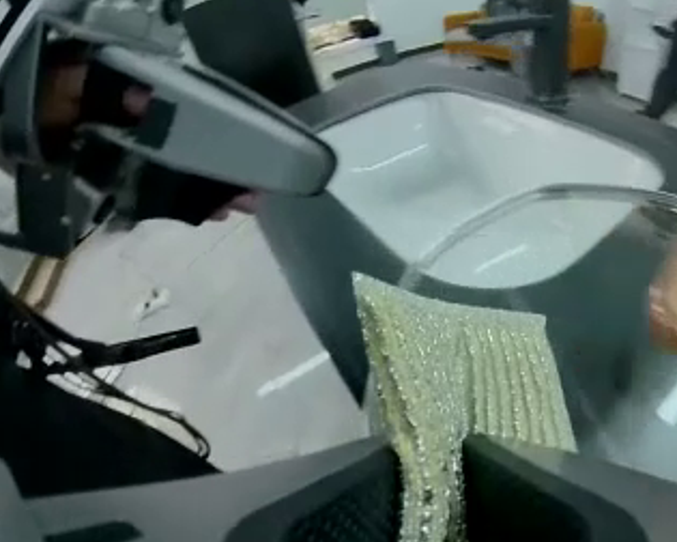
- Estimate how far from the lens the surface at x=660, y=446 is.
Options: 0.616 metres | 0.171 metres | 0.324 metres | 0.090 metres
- 0.090 metres
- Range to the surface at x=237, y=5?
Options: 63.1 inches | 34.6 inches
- 34.6 inches
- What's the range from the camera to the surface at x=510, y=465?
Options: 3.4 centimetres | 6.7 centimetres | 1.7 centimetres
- 6.7 centimetres
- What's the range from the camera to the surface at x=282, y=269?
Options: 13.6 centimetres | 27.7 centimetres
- 27.7 centimetres
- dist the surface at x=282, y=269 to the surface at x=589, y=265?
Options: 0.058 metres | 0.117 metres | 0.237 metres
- 0.237 metres
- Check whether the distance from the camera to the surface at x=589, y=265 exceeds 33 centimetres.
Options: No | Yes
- No
